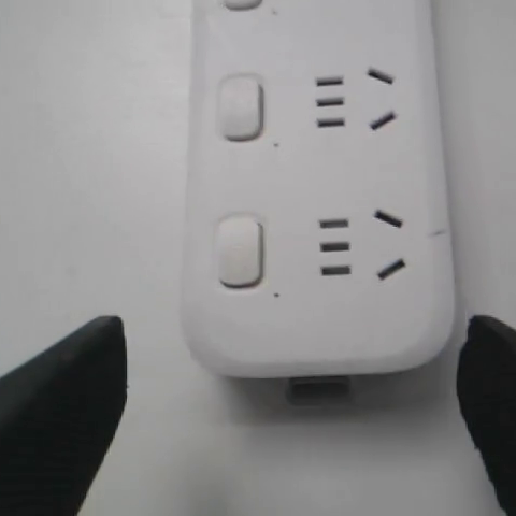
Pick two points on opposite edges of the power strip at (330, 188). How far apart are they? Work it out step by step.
Actual size ~ 7.0 cm
Edges: (187, 188), (444, 188)
Apparent size = 444 - 187 = 257 px
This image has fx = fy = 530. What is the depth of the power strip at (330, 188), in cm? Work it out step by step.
Depth = focal length * actual size / apparent size = 530 * 7.0 / 257 = 14.4 cm
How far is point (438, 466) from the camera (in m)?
0.148
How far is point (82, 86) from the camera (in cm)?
18.9
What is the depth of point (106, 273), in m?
0.170
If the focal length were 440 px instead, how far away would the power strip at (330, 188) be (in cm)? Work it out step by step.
Depth = focal length * actual size / apparent size = 440 * 7.0 / 257 = 12.0 cm
